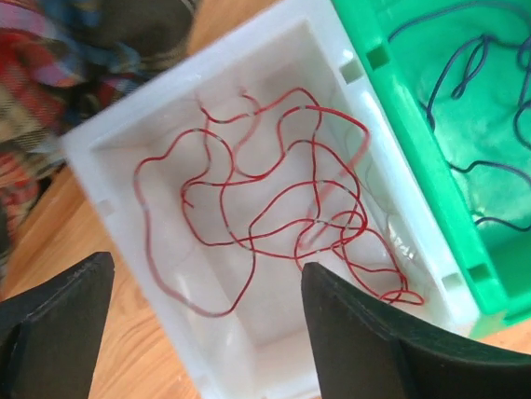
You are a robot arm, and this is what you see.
**Question:** Does the direction the gripper faces take it within 5 cm of the white bin seen at <243, 350>?
(A) No (B) Yes
**Answer:** (A)

**Question:** Which way is the green plastic bin seen at <528, 269> from the gripper, left or right?
(A) left (B) right
**Answer:** (B)

**Question:** Camera-to-green plastic bin seen at <528, 269> range?
(A) 40.5 cm (B) 19.2 cm
**Answer:** (B)

